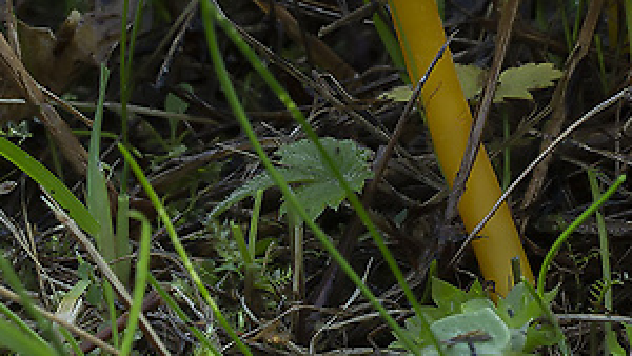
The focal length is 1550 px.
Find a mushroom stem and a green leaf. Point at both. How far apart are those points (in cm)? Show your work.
Mushroom stem: pixel (445, 104), depth ≈ 19.1 cm
Green leaf: pixel (506, 85), depth ≈ 20.2 cm
Difference in the image plane ≈ 0.7 cm
Depth difference = 20.2 − 19.1 = 1.1 cm
Straight-line distance = √(difference in the image plane² + depth difference²) = √(0.7² + 1.1²) = 1.3 cm
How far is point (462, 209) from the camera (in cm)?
19.3
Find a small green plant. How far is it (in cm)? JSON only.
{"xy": [312, 173], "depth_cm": 18.8}
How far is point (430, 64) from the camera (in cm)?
18.9
